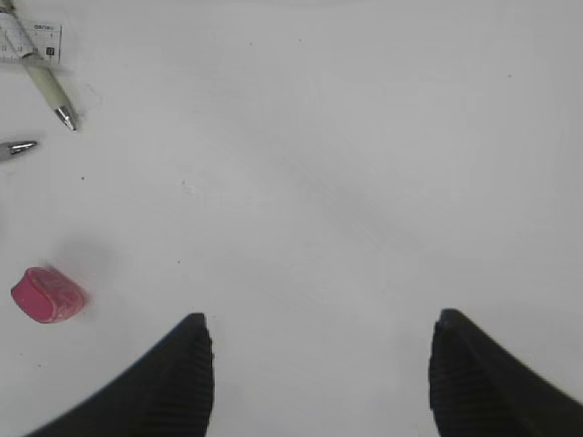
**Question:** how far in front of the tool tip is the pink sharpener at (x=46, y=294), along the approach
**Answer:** 16.8 centimeters

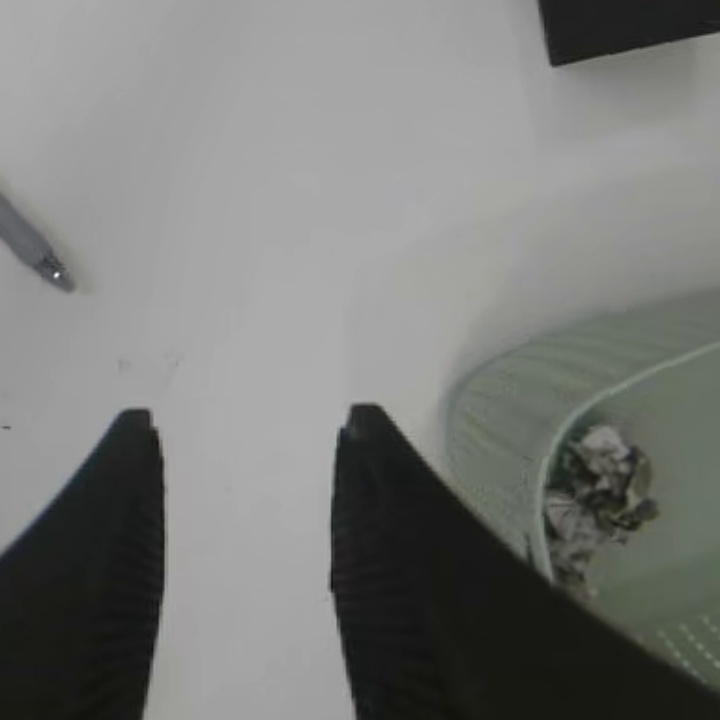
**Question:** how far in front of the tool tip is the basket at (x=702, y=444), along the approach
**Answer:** 21.7 centimeters

